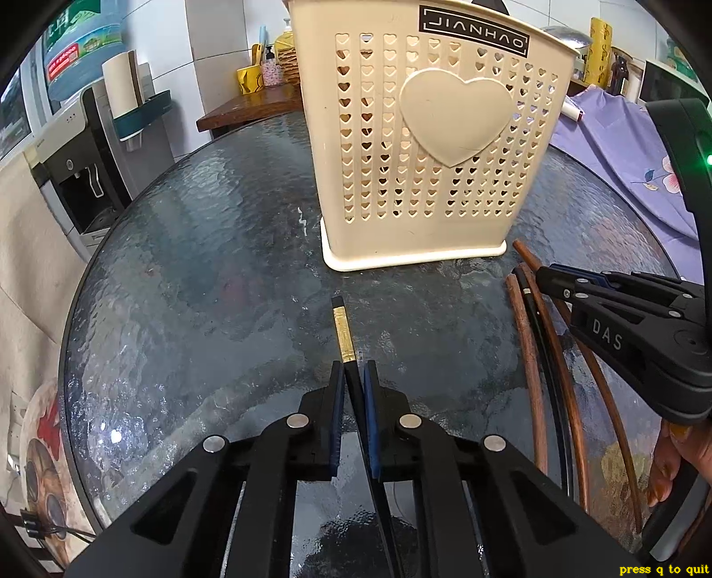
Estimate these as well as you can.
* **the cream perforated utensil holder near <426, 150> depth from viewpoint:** 11.0 centimetres
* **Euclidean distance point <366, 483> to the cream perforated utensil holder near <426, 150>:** 15.3 centimetres
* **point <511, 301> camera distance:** 15.5 centimetres
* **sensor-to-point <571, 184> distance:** 27.4 centimetres
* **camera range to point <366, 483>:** 10.0 centimetres
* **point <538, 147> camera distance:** 10.8 centimetres
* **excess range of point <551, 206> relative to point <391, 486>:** 13.1 centimetres
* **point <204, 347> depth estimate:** 14.2 centimetres
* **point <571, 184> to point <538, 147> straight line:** 28.0 centimetres
